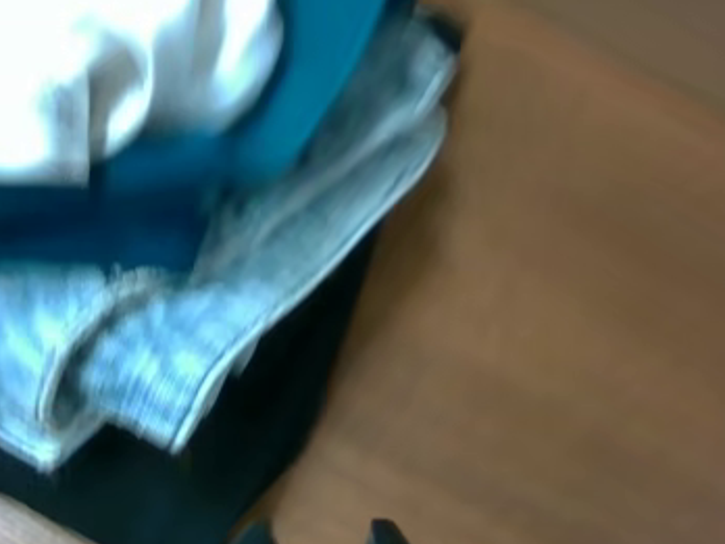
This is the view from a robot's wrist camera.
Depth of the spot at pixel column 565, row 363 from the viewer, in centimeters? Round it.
28
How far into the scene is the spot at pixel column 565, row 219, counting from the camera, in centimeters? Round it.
31
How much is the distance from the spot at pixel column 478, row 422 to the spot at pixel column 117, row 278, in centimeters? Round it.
15
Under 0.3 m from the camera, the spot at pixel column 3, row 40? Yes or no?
yes
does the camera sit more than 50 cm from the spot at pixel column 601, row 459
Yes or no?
no
